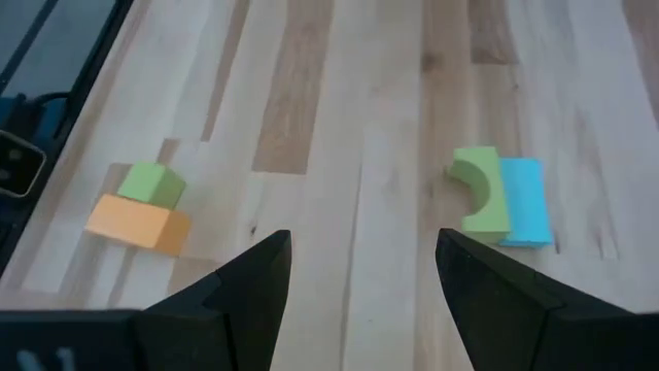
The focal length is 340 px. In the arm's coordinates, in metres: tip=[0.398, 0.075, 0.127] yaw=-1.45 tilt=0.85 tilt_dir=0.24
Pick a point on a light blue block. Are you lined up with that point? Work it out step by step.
Light blue block: pixel (529, 235)
Spot straight below the gripper: (373, 305)
Gap right in the image ≈ 0.102 m
Gap up in the image ≈ 0.039 m
Image right, in the arm's axes = (cos(yaw), sin(yaw)) = (cos(-1.45), sin(-1.45)) = (0.121, -0.993)
Image up, in the arm's axes = (-sin(yaw), cos(yaw)) = (0.993, 0.121)
Move = gap right × image right + gap up × image up = 0.102 × (0.121, -0.993) + 0.039 × (0.993, 0.121) = (0.051, -0.097) m
Target = tip + move = (0.398, 0.075) + (0.051, -0.097) = (0.449, -0.022) m
Distance to move = √(0.051² + (-0.097)²) = 0.110 m
Lined up (within 0.02 m)? 0.110 ≥ 0.02, so no
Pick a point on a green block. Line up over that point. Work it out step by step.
Green block: pixel (151, 186)
Spot straight below the gripper: (373, 305)
Gap right in the image ≈ -0.157 m
Gap up in the image ≈ 0.081 m
Image right, in the arm's axes = (cos(yaw), sin(yaw)) = (cos(-1.45), sin(-1.45)) = (0.121, -0.993)
Image up, in the arm's axes = (-sin(yaw), cos(yaw)) = (0.993, 0.121)
Move = gap right × image right + gap up × image up = -0.157 × (0.121, -0.993) + 0.081 × (0.993, 0.121) = (0.061, 0.166) m
Target = tip + move = (0.398, 0.075) + (0.061, 0.166) = (0.459, 0.241) m
Distance to move = √(0.061² + 0.166²) = 0.177 m
Lined up before the move (within 0.02 m)? 0.177 ≥ 0.02, so no
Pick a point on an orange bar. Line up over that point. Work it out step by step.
Orange bar: pixel (151, 227)
Spot straight below the gripper: (373, 305)
Gap right in the image ≈ -0.150 m
Gap up in the image ≈ 0.048 m
Image right, in the arm's axes = (cos(yaw), sin(yaw)) = (cos(-1.45), sin(-1.45)) = (0.121, -0.993)
Image up, in the arm's axes = (-sin(yaw), cos(yaw)) = (0.993, 0.121)
Move = gap right × image right + gap up × image up = -0.150 × (0.121, -0.993) + 0.048 × (0.993, 0.121) = (0.030, 0.155) m
Target = tip + move = (0.398, 0.075) + (0.030, 0.155) = (0.428, 0.230) m
Distance to move = √(0.030² + 0.155²) = 0.158 m
Lined up before the move (within 0.02 m)? 0.158 ≥ 0.02, so no
